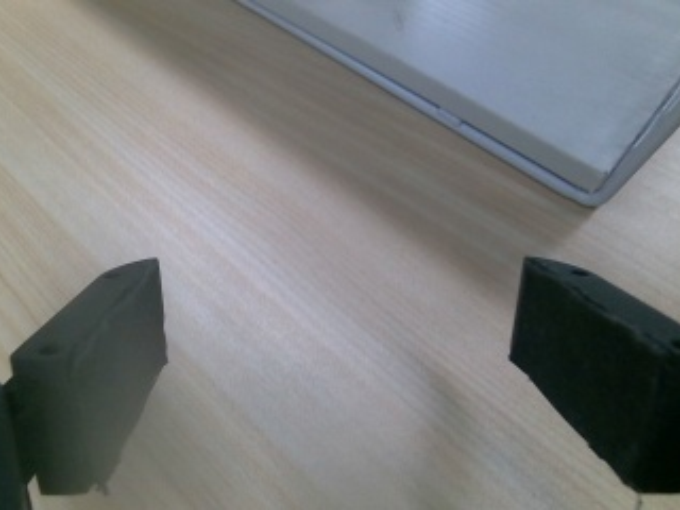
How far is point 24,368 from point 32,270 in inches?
3.57

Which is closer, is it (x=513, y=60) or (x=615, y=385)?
(x=615, y=385)

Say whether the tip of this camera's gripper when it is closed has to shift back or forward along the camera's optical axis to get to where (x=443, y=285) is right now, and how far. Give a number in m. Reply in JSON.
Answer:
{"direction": "forward", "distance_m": 0.032}

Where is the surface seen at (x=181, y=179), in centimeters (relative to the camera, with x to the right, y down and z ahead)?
(-5.5, -2.6, 15.6)

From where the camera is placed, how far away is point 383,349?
132 mm

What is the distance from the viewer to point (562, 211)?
0.165 meters

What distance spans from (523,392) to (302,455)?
6.2 cm

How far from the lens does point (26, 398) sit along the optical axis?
60 millimetres

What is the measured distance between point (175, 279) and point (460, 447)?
0.301 feet

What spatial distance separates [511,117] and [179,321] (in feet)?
0.416

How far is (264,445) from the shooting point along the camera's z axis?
0.379 feet

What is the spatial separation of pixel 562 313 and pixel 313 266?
74mm

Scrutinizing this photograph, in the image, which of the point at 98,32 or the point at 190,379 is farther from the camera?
the point at 98,32

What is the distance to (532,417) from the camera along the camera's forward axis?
0.127 meters

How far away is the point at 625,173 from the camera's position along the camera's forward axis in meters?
0.161

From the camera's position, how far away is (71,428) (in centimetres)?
6.2

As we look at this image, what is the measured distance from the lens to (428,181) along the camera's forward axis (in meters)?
0.165

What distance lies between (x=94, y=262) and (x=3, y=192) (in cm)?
4.6

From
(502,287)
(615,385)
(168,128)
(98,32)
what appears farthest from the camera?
(98,32)

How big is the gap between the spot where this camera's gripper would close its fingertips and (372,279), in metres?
0.032

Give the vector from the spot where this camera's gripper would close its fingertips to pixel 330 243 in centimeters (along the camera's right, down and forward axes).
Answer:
(-0.2, -1.0, 3.5)

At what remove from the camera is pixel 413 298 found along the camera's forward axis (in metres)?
0.141

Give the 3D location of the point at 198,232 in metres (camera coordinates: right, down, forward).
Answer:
(-0.046, -0.007, 0.145)

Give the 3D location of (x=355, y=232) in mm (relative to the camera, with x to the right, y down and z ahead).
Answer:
(5, -7, 151)

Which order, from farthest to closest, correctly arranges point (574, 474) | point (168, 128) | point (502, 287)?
point (168, 128) > point (502, 287) > point (574, 474)

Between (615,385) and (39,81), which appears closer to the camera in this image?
(615,385)

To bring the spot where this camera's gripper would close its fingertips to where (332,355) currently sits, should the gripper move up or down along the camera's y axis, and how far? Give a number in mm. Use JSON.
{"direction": "down", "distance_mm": 22}
